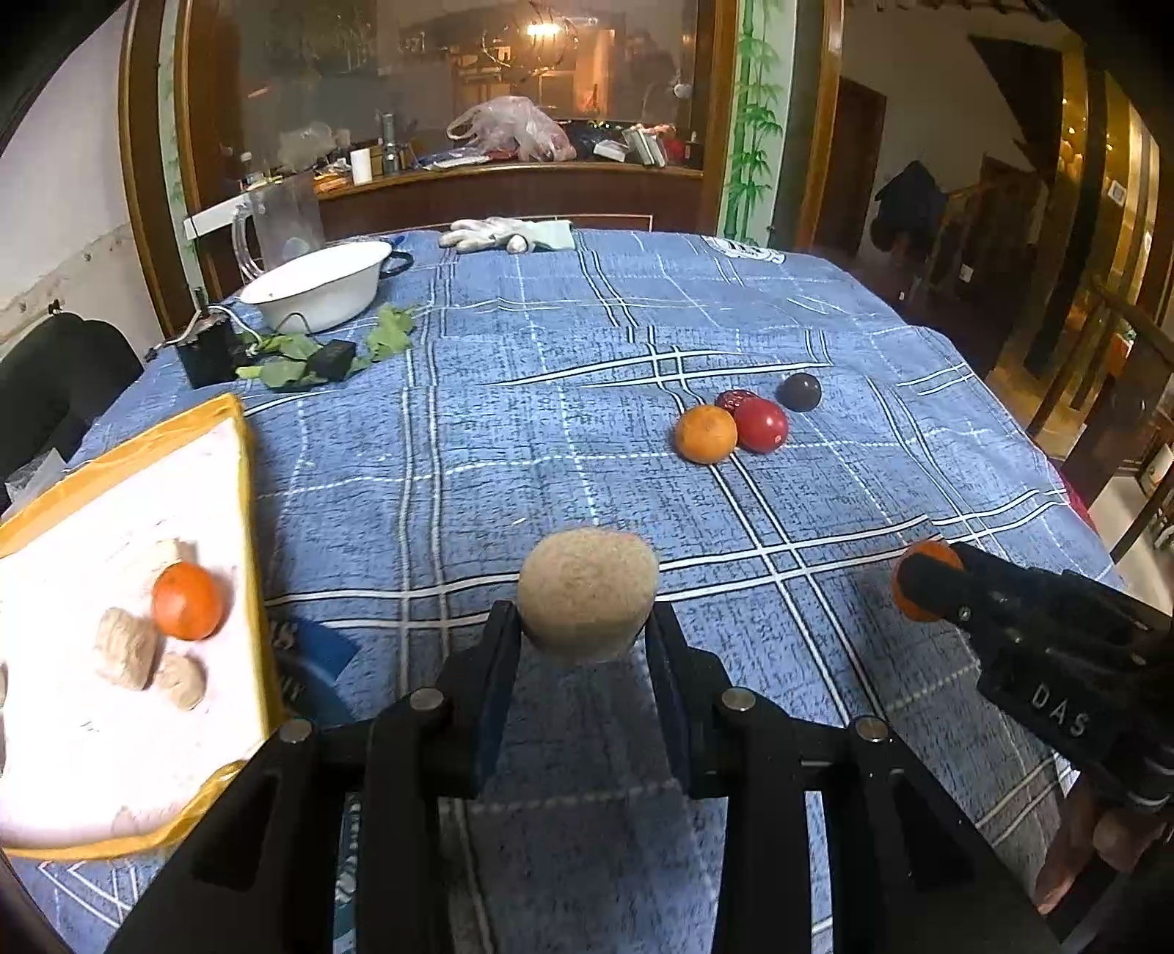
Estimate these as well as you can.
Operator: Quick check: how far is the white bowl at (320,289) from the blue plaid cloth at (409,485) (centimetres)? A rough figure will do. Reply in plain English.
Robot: They're about 22 cm apart.
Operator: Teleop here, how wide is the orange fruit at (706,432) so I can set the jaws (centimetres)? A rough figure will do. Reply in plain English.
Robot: Around 3 cm across.
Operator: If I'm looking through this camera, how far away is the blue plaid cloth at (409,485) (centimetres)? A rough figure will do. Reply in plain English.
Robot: About 21 cm from the camera.
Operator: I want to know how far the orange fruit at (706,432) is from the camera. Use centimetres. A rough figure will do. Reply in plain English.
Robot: It's roughly 22 cm from the lens.
